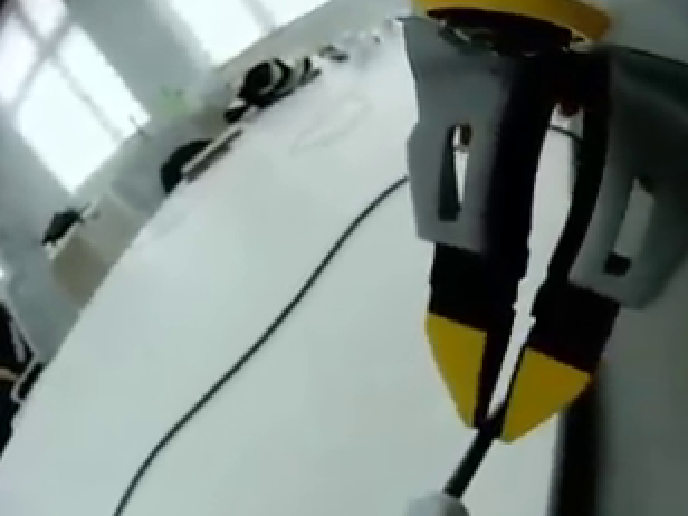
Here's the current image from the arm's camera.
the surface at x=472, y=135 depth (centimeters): 12
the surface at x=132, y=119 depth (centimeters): 292
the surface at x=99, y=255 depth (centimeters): 288
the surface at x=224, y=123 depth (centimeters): 171
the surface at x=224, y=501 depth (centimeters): 36
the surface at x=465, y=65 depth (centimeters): 11
